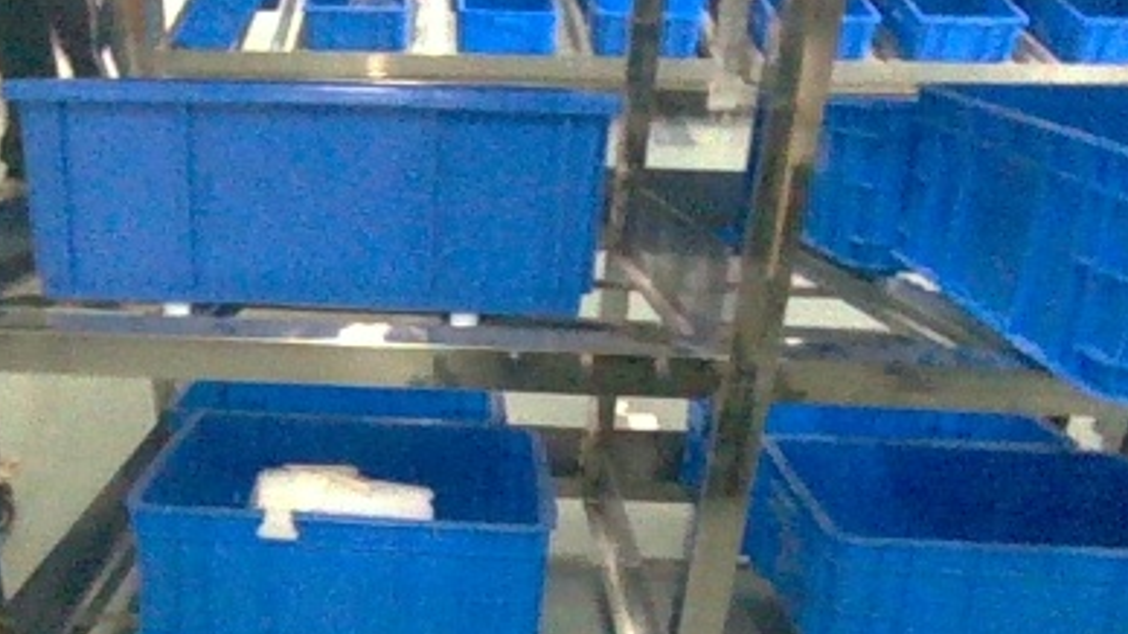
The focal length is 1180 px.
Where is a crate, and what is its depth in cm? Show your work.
Pixel: (367, 591)
Endpoints: (136, 531), (545, 552)
Size in the image = sqrt((545 - 136)^2 + (552 - 531)^2) = 410 px
True size: about 40.1 cm
Depth = focal length * true size / size in the image = 1180 * 40.1 / 410 = 115.4 cm
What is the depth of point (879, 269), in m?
1.19
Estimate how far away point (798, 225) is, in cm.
83.3
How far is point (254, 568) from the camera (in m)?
1.17
